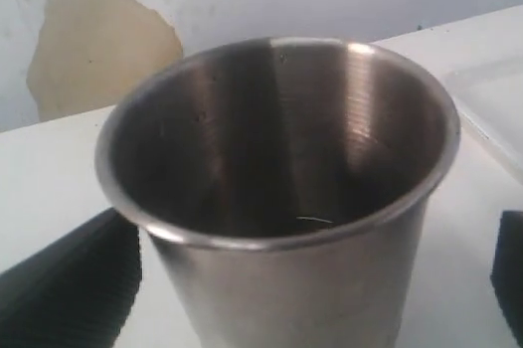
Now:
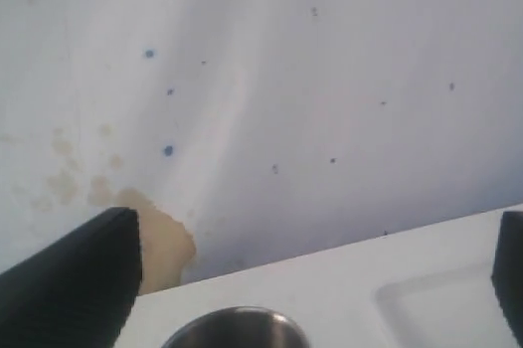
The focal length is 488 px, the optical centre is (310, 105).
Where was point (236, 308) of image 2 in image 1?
[271, 39]
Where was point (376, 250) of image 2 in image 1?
[420, 41]
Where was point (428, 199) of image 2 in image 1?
out of view
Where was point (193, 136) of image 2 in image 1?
out of view
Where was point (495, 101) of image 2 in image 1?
out of view
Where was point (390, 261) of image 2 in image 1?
[442, 49]
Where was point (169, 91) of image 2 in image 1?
out of view
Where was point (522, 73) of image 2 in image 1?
out of view
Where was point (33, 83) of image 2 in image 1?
out of view
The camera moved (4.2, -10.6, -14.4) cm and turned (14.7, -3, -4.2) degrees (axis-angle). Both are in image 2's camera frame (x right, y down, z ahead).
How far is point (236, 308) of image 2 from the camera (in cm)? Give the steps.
Match in image 1: (271, 39)
Lens distortion: small
Without the rotation = (271, 39) rotated by (-14.7, 3, 4.2) degrees = (297, 163)
Parallax in y = 163 − 308 = -145 px
Pixels from centre = 163 − 105 = 58 px
Depth = (focal length × move down − pixels from centre × move ahead) / parallax = (488 × (-10.6) − 58 × (-14.4)) / (-145) = (-5172.8 − (-835.2)) / (-145) = -4337.6 / (-145) = 29.9 cm
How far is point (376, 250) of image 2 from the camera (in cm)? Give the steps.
Match in image 1: (420, 41)
Lens distortion: small
Without the rotation = (420, 41) rotated by (-14.7, 3, 4.2) degrees = (447, 176)
Parallax in y = 176 − 250 = -74 px
Pixels from centre = 176 − 105 = 71 px
Depth = (focal length × move down − pixels from centre × move ahead) / parallax = (488 × (-10.6) − 71 × (-14.4)) / (-74) = (-5172.8 − (-1022.4)) / (-74) = -4150.4 / (-74) = 56.1 cm
